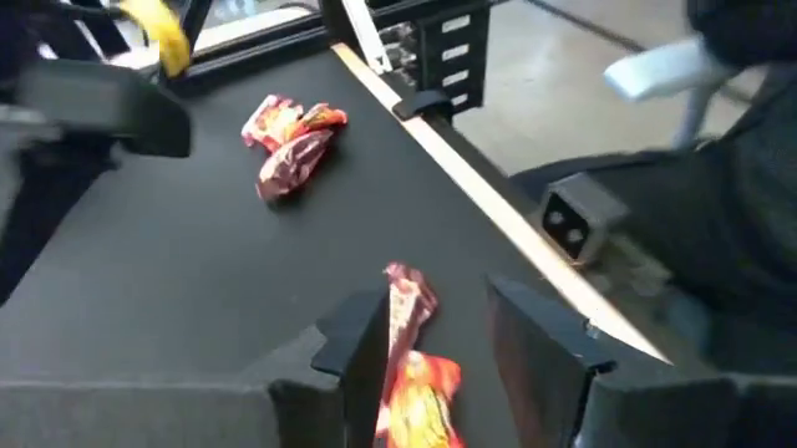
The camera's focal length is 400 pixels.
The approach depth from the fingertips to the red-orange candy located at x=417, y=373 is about 87 millimeters.
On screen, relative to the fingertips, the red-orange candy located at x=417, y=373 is lower.
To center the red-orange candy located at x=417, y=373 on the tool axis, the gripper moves 2 millimeters to the left and 98 millimeters down.
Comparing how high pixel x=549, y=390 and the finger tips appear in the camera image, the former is lower.
